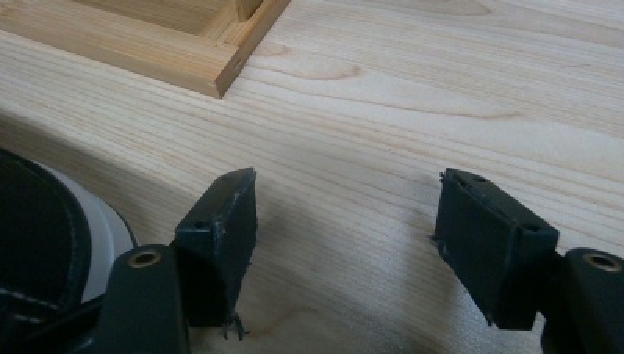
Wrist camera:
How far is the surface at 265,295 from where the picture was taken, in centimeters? 9.9 cm
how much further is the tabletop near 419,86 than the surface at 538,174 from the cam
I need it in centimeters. 2.1 cm
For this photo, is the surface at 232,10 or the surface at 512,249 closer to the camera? the surface at 512,249
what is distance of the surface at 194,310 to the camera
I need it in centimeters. 7.0 cm
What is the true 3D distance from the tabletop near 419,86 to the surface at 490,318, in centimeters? 9.6 cm
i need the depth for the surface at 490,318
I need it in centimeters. 7.0 cm
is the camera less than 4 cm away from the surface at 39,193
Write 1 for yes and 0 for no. 0
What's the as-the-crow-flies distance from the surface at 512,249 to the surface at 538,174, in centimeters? 7.0 cm
